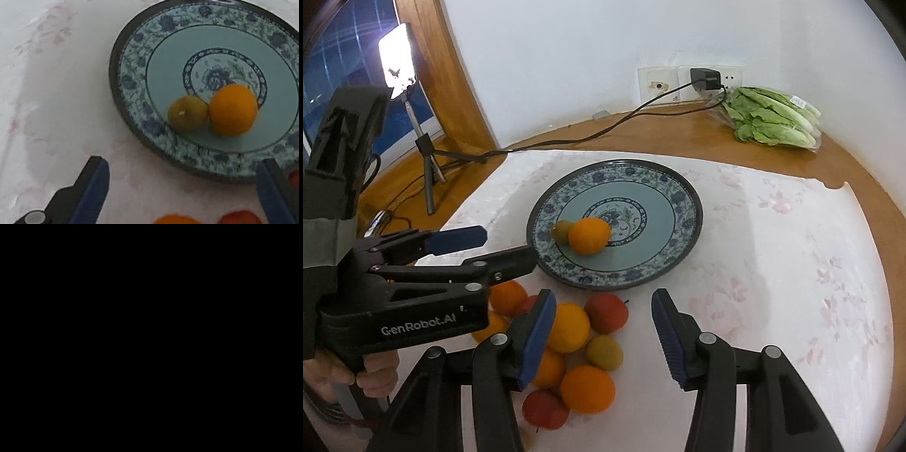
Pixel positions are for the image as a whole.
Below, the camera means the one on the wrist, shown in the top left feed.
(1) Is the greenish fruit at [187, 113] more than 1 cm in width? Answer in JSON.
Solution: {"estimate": true}
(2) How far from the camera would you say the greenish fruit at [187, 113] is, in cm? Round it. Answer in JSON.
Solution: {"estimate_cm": 17}
